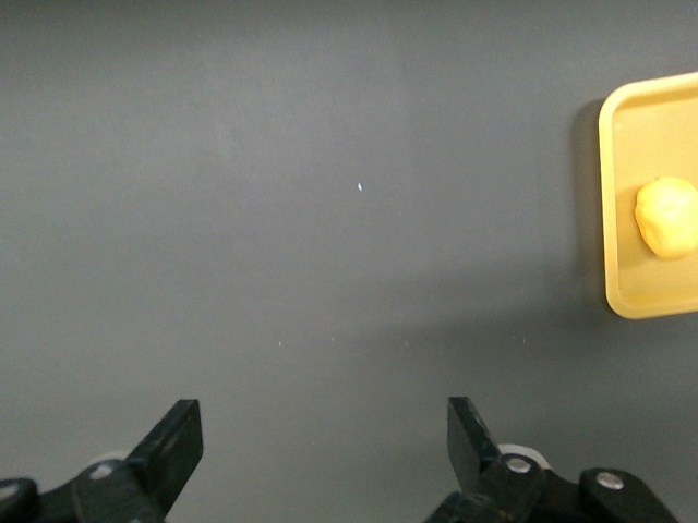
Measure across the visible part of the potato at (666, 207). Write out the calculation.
Actual span ≈ 8.9 cm
Opposite edges: (666, 177), (666, 258)
Span in the image = 258 − 177 = 81 px
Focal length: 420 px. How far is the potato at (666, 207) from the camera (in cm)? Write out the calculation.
Distance from the camera = focal length × actual span ÷ span in the image = 420 × 8.9 ÷ 81 = 46.1 cm
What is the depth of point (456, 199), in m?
0.505
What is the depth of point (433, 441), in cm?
56.5
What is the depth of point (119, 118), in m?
0.496
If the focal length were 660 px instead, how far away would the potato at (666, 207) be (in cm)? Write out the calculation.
Distance from the camera = focal length × actual span ÷ span in the image = 660 × 8.9 ÷ 81 = 72.5 cm
